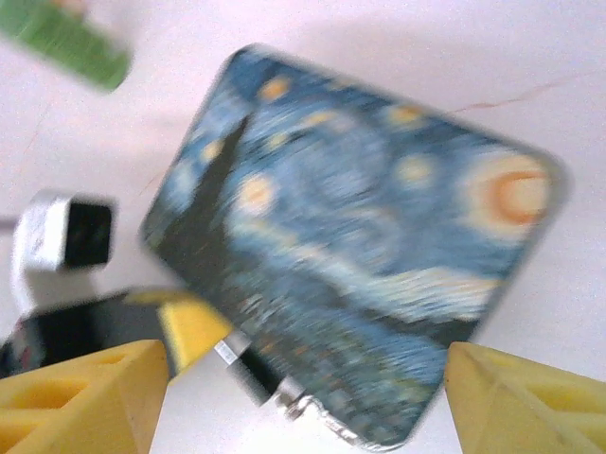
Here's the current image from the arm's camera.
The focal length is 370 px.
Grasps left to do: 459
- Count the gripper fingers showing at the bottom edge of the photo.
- There are two gripper fingers at the bottom edge.
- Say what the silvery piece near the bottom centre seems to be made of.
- Some kind of metal
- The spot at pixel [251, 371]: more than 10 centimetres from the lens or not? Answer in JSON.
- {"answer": true}
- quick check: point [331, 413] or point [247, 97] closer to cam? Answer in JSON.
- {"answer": "point [331, 413]"}
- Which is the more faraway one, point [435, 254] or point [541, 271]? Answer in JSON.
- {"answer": "point [541, 271]"}
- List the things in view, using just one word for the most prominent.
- Painting
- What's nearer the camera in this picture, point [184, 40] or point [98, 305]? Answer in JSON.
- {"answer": "point [98, 305]"}
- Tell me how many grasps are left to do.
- There are 459 grasps left to do.
